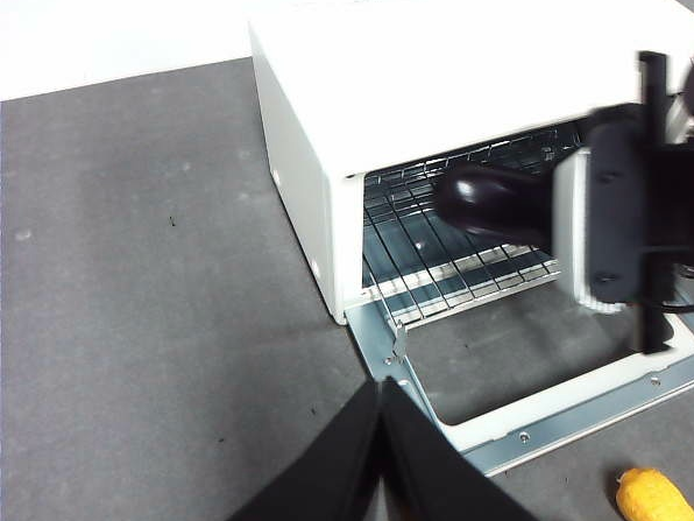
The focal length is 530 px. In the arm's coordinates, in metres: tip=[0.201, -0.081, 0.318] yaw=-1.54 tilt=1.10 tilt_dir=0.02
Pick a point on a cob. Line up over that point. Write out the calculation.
Cob: at (664, 509)
Going straight down, the gripper lands: below the image
Error right in the image ≈ 0.196 m
Error up in the image ≈ 0.059 m
Image right, in the arm's axes = (cos(yaw), sin(yaw)) = (cos(-1.54), sin(-1.54)) = (0.031, -1.000)
Image up, in the arm's axes = (-sin(yaw), cos(yaw)) = (1.000, 0.031)
Move = error right × image right + error up × image up = 0.196 × (0.031, -1.000) + 0.059 × (1.000, 0.031) = (0.065, -0.194) m
Target = tip + move = (0.201, -0.081) + (0.065, -0.194) = (0.266, -0.275) m
Length of the move = √(0.065² + (-0.194)²) = 0.205 m
Lined up before moving (within 0.02 m)? 0.205 ≥ 0.02, so no
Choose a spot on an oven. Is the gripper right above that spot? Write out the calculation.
Oven: at (466, 65)
Going straight down, the gripper lands: below the image
Error right in the image ≈ 0.063 m
Error up in the image ≈ 0.301 m
Image right, in the arm's axes = (cos(yaw), sin(yaw)) = (cos(-1.54), sin(-1.54)) = (0.031, -1.000)
Image up, in the arm's axes = (-sin(yaw), cos(yaw)) = (1.000, 0.031)
Move = error right × image right + error up × image up = 0.063 × (0.031, -1.000) + 0.301 × (1.000, 0.031) = (0.303, -0.054) m
Target = tip + move = (0.201, -0.081) + (0.303, -0.054) = (0.504, -0.135) m
Length of the move = √(0.303² + (-0.054)²) = 0.308 m
Lined up (within 0.02 m)? 0.308 ≥ 0.02, so no
